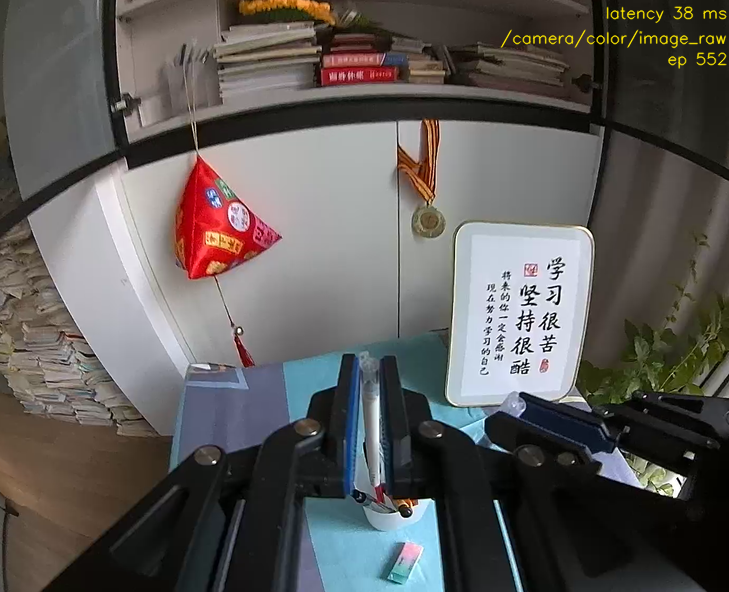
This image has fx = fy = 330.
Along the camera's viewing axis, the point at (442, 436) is 7.5 cm out.
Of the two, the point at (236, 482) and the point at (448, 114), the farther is the point at (448, 114).
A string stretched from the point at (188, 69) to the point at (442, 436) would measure 61.6 cm.
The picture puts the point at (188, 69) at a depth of 38.9 cm.
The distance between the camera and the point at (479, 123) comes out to 51.6 cm.
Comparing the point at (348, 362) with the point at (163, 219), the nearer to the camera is the point at (348, 362).
